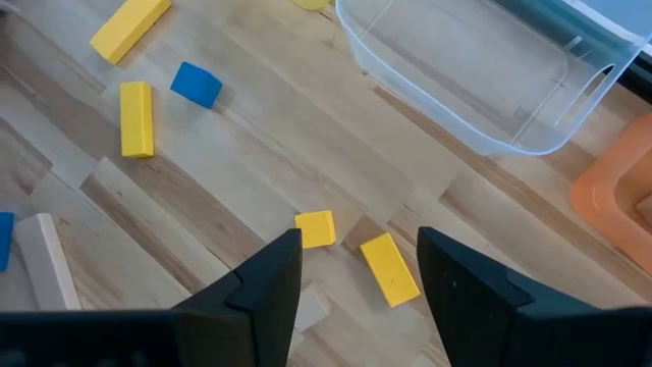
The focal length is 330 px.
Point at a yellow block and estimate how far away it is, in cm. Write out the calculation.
Location: (381, 253)
Opposite edges: (373, 238), (406, 301)
Span in pixels = sqrt((406 - 373)^2 + (301 - 238)^2) = 71 px
Actual span ≈ 6.2 cm
Depth = focal length * actual span / span in pixels = 330 * 6.2 / 71 = 28.8 cm
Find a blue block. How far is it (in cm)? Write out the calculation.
Location: (196, 85)
Opposite edges: (189, 99), (204, 70)
Span in pixels = sqrt((204 - 189)^2 + (99 - 70)^2) = 33 px
Actual span ≈ 3.1 cm
Depth = focal length * actual span / span in pixels = 330 * 3.1 / 33 = 31.0 cm
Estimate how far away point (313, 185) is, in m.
0.322
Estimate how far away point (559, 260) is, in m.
0.293
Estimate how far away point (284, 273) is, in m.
0.081
